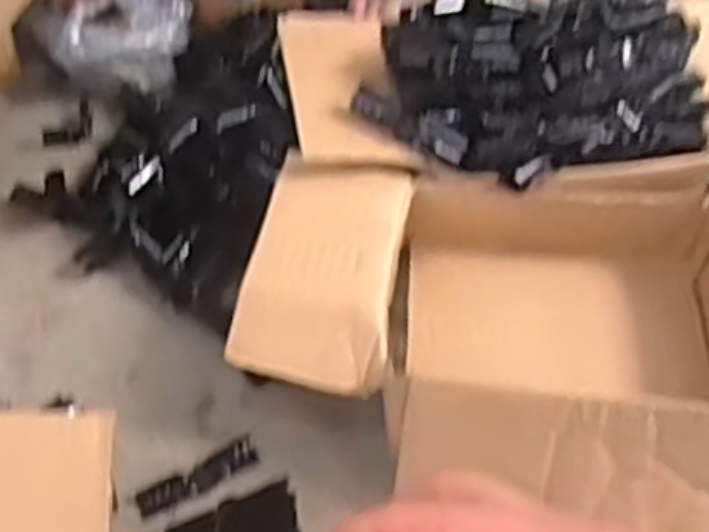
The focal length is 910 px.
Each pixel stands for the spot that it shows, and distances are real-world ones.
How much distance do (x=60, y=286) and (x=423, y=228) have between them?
16.32 inches

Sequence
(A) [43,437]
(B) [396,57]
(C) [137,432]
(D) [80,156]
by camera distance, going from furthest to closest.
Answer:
1. (D) [80,156]
2. (B) [396,57]
3. (C) [137,432]
4. (A) [43,437]

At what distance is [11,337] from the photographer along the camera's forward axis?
0.965m

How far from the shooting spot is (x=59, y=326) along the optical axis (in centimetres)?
98.2

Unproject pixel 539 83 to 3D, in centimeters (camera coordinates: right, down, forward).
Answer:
(19.5, -19.6, 103.2)

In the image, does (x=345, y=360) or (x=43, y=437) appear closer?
(x=43, y=437)

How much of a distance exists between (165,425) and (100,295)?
186 mm

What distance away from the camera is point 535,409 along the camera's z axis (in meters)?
0.825

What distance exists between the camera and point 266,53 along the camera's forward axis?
3.861ft

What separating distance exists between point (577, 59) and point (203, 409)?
554 millimetres

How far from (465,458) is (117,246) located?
18.73 inches

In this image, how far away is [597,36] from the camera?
1.053 metres

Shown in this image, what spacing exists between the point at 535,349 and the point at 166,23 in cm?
66.4

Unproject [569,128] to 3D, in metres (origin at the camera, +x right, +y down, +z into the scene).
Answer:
(0.221, -0.143, 1.004)

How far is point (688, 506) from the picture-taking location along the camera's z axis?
0.838m

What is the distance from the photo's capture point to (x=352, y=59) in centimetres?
108.9

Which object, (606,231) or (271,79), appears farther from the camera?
(271,79)

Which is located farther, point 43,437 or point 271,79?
point 271,79

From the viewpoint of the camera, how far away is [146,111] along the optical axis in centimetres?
113.8

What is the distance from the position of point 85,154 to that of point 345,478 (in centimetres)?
55.4

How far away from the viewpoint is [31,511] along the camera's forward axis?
2.229ft

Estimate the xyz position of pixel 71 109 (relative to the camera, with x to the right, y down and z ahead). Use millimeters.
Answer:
(-400, -222, 1250)

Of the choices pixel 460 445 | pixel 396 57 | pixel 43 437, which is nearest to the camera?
pixel 43 437
